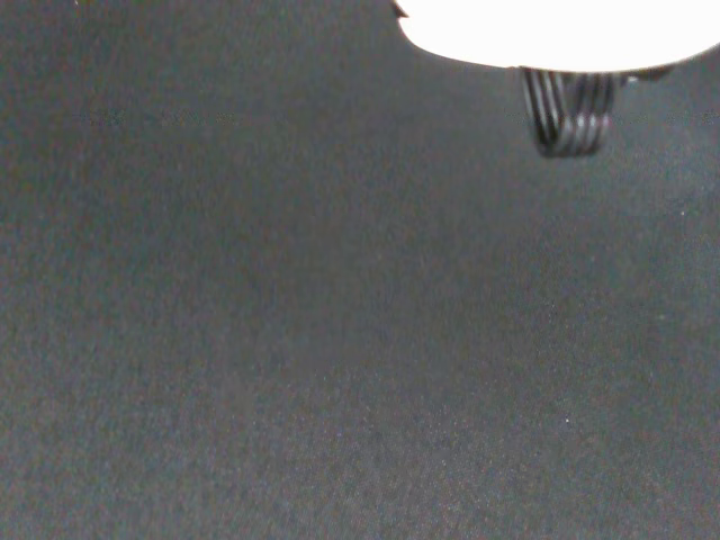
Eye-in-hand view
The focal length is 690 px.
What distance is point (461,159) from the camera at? About 20.5 centimeters
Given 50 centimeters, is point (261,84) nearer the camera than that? Yes
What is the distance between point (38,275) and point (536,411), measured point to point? About 15.0 centimeters
